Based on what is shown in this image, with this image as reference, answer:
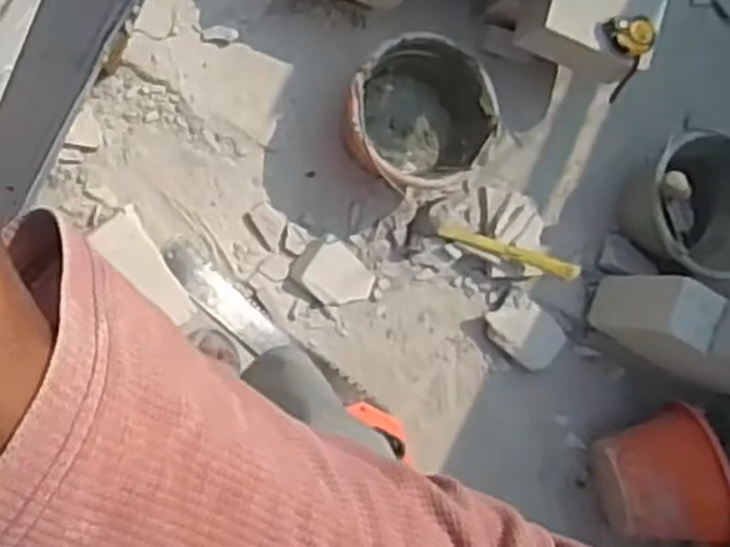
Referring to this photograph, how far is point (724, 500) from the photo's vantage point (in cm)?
140.7

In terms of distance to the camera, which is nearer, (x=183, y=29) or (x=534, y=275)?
(x=183, y=29)

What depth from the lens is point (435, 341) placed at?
1.49m

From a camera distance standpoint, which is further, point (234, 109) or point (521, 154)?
point (521, 154)

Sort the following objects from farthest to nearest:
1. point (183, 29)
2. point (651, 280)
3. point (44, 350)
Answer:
1. point (651, 280)
2. point (183, 29)
3. point (44, 350)

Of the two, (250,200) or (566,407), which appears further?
(566,407)

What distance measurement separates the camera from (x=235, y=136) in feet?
4.42

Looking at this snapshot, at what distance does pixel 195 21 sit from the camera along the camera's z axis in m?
1.31

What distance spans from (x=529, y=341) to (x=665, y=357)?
204 mm

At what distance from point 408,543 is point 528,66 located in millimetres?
1376

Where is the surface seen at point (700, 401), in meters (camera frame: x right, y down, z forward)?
(0.557, 0.213, 1.566)

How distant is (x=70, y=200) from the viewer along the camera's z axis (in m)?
1.24

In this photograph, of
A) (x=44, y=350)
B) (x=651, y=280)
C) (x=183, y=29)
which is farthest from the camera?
(x=651, y=280)

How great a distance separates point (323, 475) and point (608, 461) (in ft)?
4.30

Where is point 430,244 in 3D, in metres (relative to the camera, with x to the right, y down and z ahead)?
(0.106, -0.050, 1.462)

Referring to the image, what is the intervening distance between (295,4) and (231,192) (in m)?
0.33

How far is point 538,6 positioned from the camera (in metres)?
1.39

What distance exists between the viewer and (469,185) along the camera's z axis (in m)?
1.49

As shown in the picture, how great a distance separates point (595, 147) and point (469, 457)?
0.58 meters

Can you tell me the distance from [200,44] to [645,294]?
81.5cm

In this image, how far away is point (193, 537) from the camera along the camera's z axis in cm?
22.0

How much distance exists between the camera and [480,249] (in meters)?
1.48

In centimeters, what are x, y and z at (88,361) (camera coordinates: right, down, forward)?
(-6.8, 2.2, 20.1)
